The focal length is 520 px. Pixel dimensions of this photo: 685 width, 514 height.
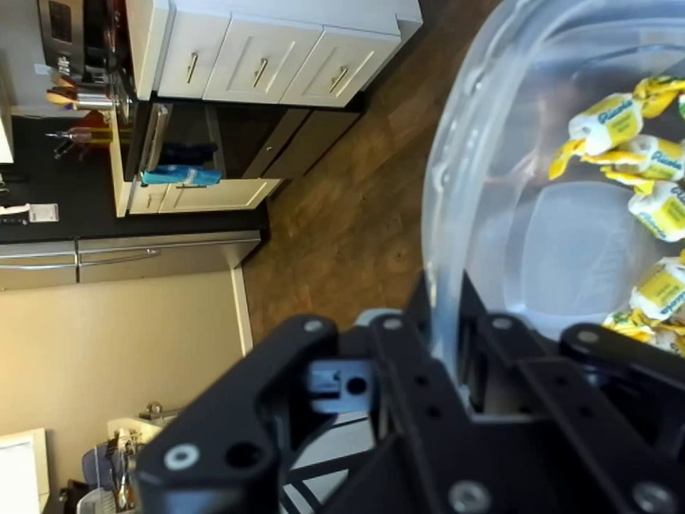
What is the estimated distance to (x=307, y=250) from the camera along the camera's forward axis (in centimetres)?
266.5

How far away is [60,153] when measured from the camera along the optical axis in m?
2.765

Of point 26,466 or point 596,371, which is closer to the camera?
point 596,371

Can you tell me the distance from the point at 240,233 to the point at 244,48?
4.888ft

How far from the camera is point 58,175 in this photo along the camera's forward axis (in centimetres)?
274.4

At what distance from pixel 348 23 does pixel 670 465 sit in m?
1.754

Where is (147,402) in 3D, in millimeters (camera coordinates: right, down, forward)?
(-1129, 846, 3030)

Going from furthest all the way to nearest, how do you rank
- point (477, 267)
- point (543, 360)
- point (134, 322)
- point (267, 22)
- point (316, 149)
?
1. point (134, 322)
2. point (316, 149)
3. point (267, 22)
4. point (477, 267)
5. point (543, 360)

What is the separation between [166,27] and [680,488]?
1.691m

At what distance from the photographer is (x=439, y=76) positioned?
1.712 meters

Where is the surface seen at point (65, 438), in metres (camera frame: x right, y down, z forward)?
(-1.491, 0.978, 2.817)

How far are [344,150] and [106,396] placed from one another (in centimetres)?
195.3

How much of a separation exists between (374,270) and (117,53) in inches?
58.55

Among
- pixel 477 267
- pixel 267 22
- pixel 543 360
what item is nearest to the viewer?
pixel 543 360

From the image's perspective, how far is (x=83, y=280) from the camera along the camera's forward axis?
2993 millimetres

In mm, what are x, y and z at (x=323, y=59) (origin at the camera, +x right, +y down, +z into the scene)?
(-64, -664, 1761)

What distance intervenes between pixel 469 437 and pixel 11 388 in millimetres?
3307

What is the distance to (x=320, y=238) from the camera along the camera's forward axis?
2.543 m

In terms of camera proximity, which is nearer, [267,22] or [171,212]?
[267,22]

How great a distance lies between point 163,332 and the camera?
124.75 inches

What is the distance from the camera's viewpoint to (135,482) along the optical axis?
79 millimetres

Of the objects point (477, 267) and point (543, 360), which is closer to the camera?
point (543, 360)

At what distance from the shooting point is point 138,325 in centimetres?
312.2
